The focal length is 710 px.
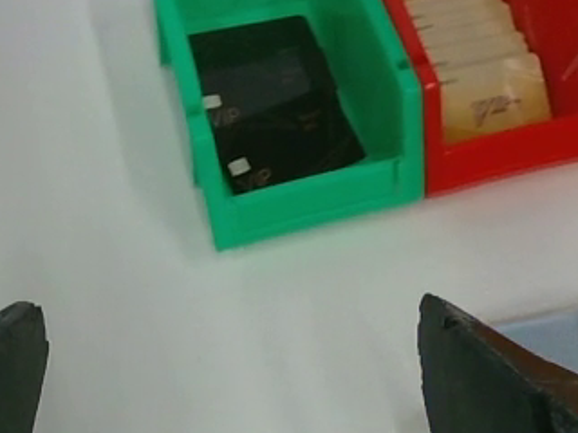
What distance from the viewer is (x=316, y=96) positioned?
444 millimetres

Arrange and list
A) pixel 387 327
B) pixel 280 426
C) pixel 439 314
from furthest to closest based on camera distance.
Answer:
pixel 387 327, pixel 280 426, pixel 439 314

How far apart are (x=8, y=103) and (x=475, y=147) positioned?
28.3 centimetres

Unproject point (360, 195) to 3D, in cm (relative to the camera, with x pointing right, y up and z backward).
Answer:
(3.8, 1.1, -39.0)

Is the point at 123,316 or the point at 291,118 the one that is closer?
the point at 123,316

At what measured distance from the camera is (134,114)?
0.436 m

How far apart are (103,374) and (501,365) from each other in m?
0.298

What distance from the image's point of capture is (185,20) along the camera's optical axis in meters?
0.456

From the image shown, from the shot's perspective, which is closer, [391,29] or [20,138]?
[391,29]

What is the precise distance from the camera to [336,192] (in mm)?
384

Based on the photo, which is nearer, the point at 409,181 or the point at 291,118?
the point at 409,181

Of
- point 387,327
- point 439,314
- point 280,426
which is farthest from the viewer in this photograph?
point 387,327

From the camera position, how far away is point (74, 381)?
364 millimetres

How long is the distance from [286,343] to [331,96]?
0.158m

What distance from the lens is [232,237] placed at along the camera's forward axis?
0.375m

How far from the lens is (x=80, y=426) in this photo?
1.165ft

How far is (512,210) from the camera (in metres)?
0.433

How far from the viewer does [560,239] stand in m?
0.428

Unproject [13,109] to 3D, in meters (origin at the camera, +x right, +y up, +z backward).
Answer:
(-0.173, 0.068, -0.430)

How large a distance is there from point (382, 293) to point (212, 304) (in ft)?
0.314

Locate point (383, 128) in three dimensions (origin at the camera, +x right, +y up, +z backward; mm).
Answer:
(52, 49, -400)

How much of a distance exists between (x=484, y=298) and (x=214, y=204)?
0.164 meters

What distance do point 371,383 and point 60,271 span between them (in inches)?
7.17
